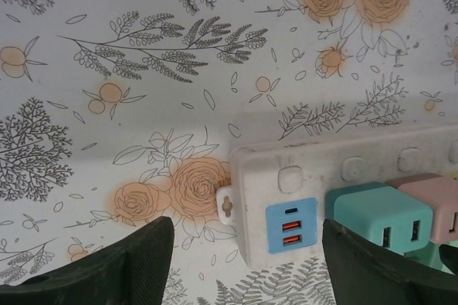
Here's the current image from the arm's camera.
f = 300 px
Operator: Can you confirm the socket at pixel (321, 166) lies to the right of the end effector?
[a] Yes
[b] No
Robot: [a]
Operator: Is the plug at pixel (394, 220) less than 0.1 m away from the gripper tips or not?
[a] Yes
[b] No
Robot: [a]
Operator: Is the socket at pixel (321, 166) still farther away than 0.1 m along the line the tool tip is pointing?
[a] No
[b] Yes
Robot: [a]
